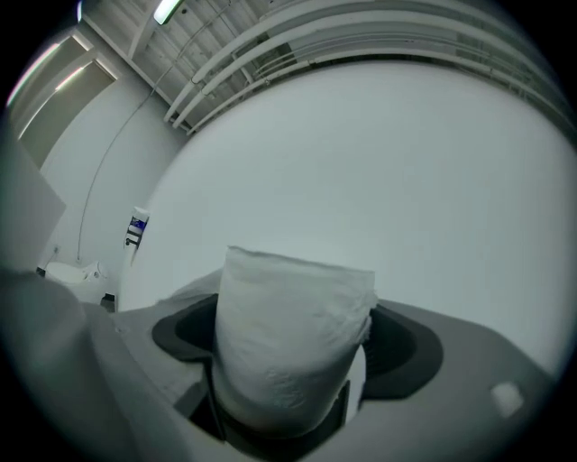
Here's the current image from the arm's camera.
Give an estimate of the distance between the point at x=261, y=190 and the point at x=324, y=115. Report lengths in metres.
I get 0.260 metres.
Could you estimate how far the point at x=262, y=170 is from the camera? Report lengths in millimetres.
I'd say 266 millimetres.
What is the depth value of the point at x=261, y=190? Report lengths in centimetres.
Approximately 23.8 centimetres.
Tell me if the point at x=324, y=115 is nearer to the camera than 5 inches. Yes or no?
no
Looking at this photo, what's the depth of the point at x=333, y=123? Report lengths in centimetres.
Somewhere near 25.1 centimetres.
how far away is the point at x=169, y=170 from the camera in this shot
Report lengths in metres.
It's 1.091 metres away.
